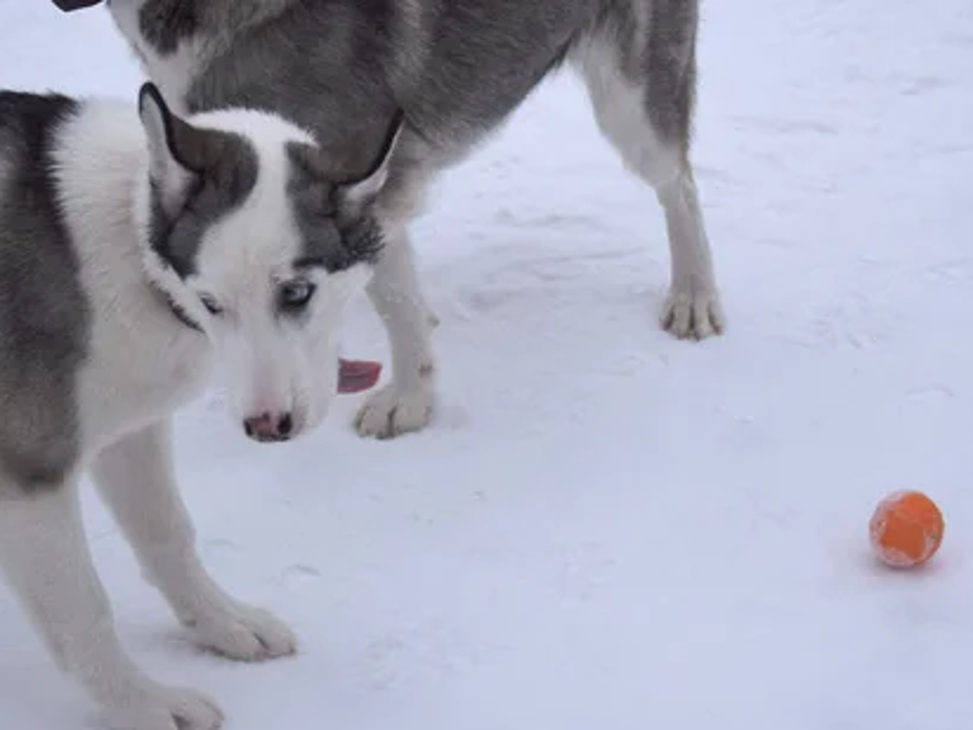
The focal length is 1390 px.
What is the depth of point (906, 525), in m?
3.44
